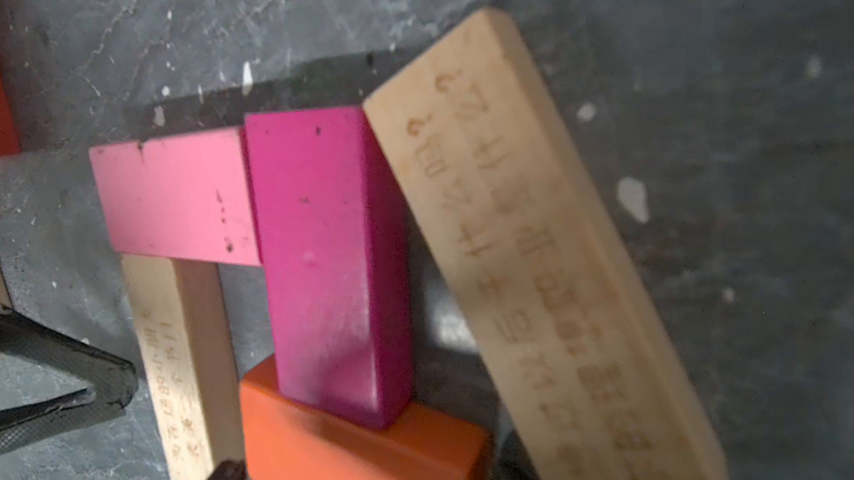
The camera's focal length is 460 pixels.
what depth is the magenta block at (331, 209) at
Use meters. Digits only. 0.088
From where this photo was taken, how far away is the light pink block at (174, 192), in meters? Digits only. 0.112
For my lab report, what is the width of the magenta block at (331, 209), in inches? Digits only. 1.2
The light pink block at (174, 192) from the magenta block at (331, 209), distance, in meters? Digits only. 0.047
